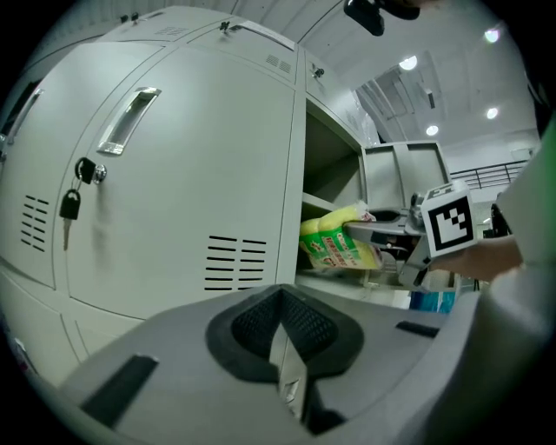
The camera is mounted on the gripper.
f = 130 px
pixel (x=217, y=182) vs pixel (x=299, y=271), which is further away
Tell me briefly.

From the camera's viewpoint, the farther of pixel (x=217, y=182) and pixel (x=299, y=271) is pixel (x=299, y=271).

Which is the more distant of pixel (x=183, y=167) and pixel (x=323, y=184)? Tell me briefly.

Comparing pixel (x=323, y=184) and pixel (x=183, y=167), the more distant object is pixel (x=323, y=184).

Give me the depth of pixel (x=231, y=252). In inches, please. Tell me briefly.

The camera sees pixel (x=231, y=252) at a depth of 5.3 inches.

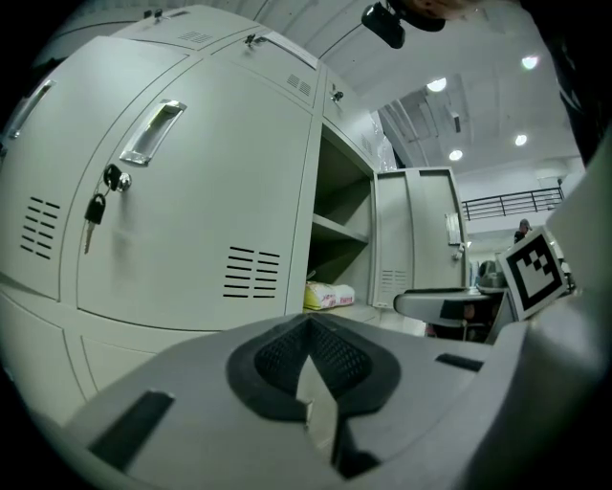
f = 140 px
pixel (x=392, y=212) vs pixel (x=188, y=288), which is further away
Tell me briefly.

From the camera's viewpoint, the farther of pixel (x=392, y=212) and pixel (x=188, y=288) is pixel (x=392, y=212).

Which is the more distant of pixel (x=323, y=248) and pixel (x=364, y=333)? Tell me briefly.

Comparing pixel (x=364, y=333) and pixel (x=323, y=248), the more distant object is pixel (x=323, y=248).

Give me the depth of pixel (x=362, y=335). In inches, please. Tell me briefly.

The camera sees pixel (x=362, y=335) at a depth of 2.9 inches.

